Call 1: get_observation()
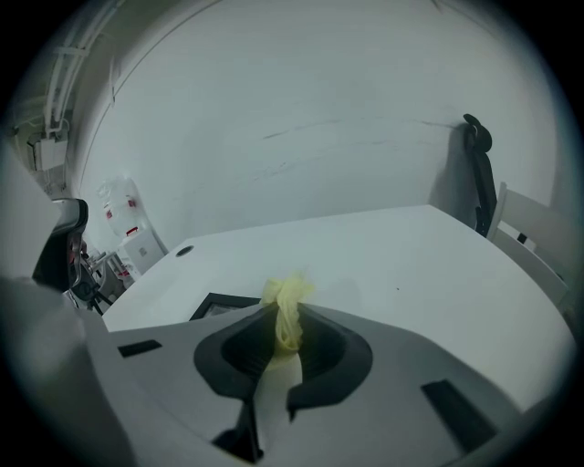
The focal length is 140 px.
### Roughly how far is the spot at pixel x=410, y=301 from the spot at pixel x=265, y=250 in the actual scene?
approximately 26.2 cm

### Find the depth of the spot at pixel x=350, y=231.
approximately 28.4 cm

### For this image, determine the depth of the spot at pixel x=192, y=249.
approximately 39.0 cm

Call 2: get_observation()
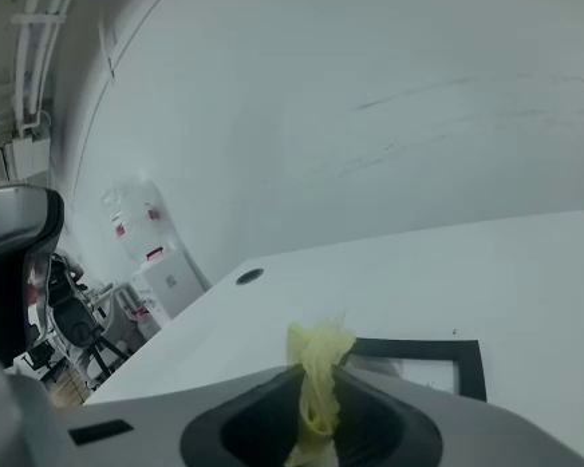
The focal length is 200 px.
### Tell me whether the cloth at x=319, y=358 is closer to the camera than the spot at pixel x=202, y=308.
yes

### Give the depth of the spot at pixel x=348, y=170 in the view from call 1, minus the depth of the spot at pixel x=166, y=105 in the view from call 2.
-31.4 cm

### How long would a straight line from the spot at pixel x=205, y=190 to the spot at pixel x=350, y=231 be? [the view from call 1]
approximately 73.0 cm

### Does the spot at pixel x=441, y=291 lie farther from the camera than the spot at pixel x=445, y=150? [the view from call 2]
no

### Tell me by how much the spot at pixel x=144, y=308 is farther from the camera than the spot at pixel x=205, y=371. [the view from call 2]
approximately 136.8 cm

